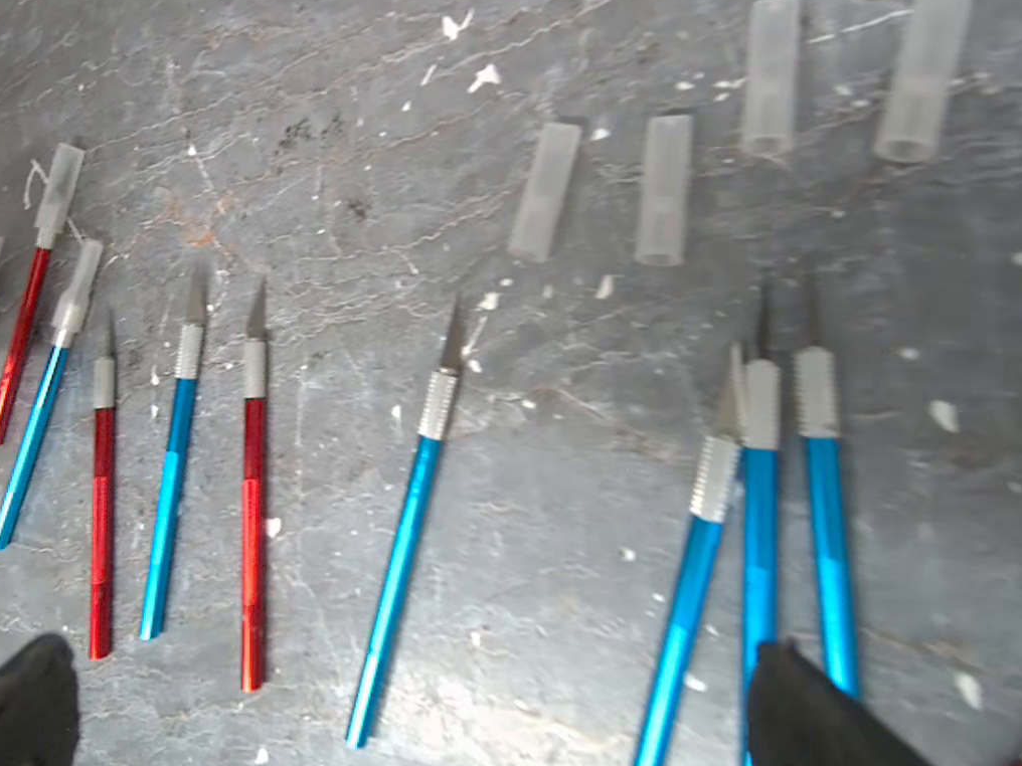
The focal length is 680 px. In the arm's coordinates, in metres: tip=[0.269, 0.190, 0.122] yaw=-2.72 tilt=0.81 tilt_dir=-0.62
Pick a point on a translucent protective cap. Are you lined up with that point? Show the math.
Translucent protective cap: pixel (532, 235)
Where the gripper would land if it went straight down: (610, 557)
Error right in the picture ≈ -0.016 m
Error up in the picture ≈ 0.088 m
Picture right, in the arm's axes = (cos(yaw), sin(yaw)) = (cos(-2.72), sin(-2.72)) = (-0.912, -0.409)
Picture up, in the arm's axes = (-sin(yaw), cos(yaw)) = (0.409, -0.912)
Move = error right × picture right + error up × picture up = -0.016 × (-0.912, -0.409) + 0.088 × (0.409, -0.912) = (0.051, -0.074) m
New position = tip + move = (0.269, 0.190) + (0.051, -0.074) = (0.320, 0.116) m
Distance to move = √(0.051² + (-0.074)²) = 0.090 m
Lined up (within 0.02 m)? 0.090 ≥ 0.02, so no
